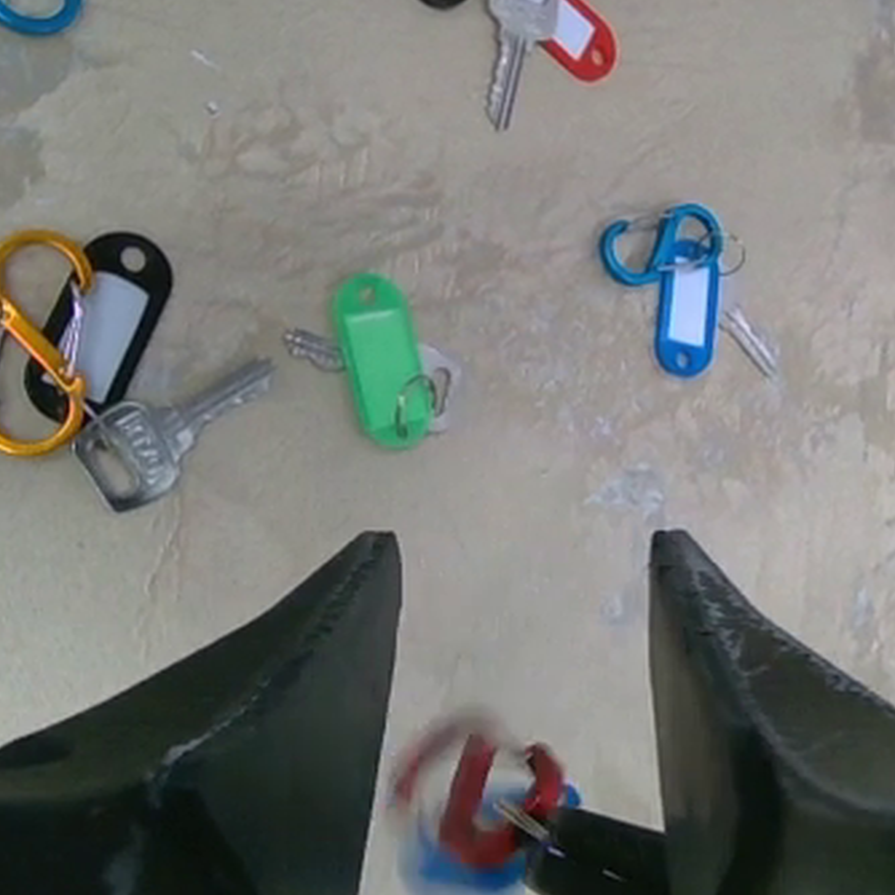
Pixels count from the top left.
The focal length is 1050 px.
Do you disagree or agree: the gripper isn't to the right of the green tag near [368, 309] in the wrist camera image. disagree
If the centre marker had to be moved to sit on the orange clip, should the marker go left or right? left
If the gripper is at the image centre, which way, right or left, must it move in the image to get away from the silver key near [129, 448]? right
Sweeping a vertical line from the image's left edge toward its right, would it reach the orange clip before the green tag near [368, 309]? yes
